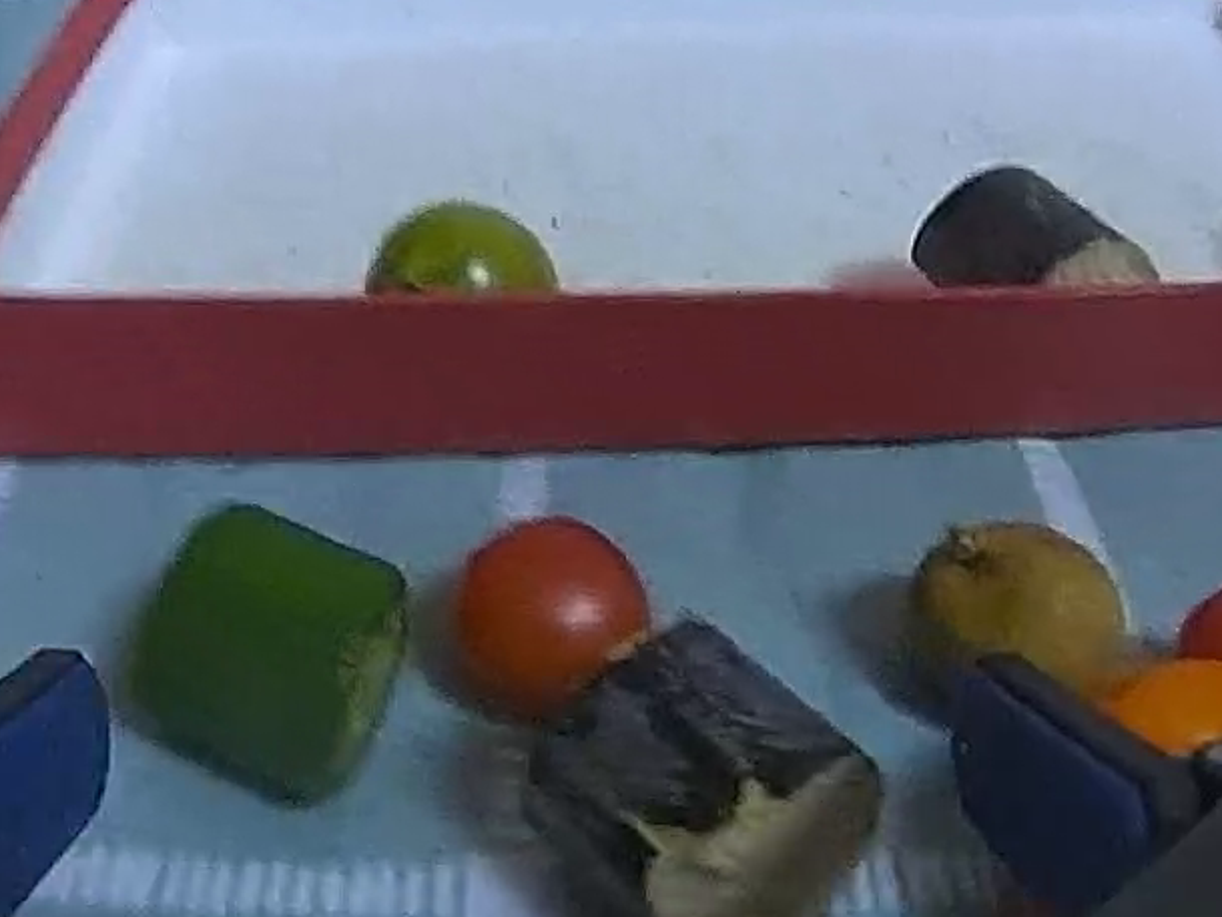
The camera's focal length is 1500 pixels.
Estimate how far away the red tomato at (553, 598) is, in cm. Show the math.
Physical size ~ 2.6 cm
Edge pixels: (468, 677), (613, 544)
Size in the image = sqrt((613 - 468)**2 + (677 - 544)**2) = 197 px
Depth = focal length * physical size / size in the image = 1500 * 2.6 / 197 = 19.8 cm
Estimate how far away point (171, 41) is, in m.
0.390
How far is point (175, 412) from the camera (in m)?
0.240
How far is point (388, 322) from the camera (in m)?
0.229
